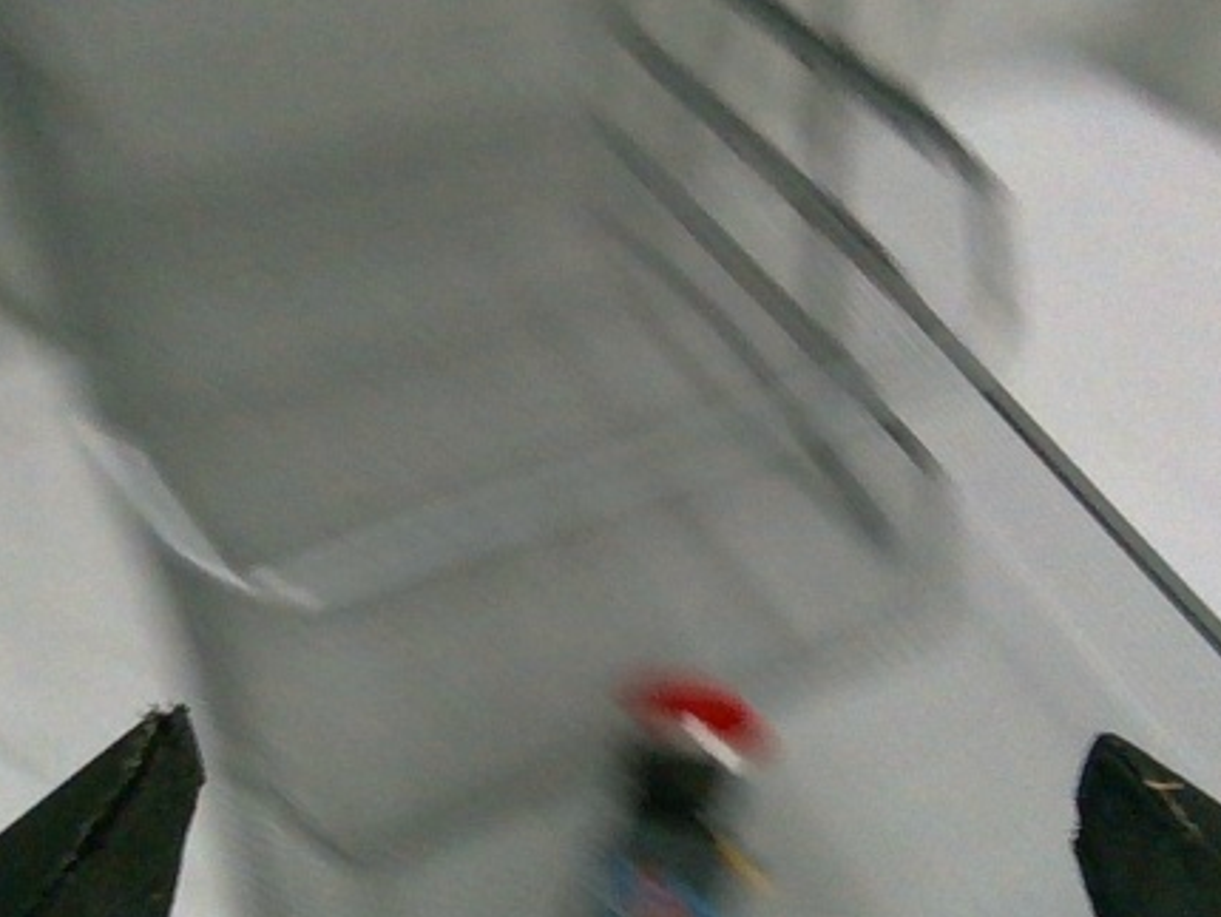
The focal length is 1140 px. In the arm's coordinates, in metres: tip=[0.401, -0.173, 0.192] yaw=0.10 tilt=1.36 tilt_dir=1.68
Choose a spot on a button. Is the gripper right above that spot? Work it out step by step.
Button: pixel (699, 711)
Where the gripper would land: below the image
Offset right in the image ≈ 0.039 m
Offset up in the image ≈ 0.124 m
Image right, in the arm's axes = (cos(yaw), sin(yaw)) = (cos(0.10), sin(0.10)) = (0.995, 0.100)
Image up, in the arm's axes = (-sin(yaw), cos(yaw)) = (-0.100, 0.995)
Move = offset right * image right + offset up * image up = 0.039 * (0.995, 0.100) + 0.124 * (-0.100, 0.995) = (0.026, 0.127) m
New position = tip + move = (0.401, -0.173) + (0.026, 0.127) = (0.427, -0.046) m
Distance to move = sqrt(0.026^2 + 0.127^2) = 0.130 m
Lined up (within 0.02 m)? 0.130 >= 0.02, so no
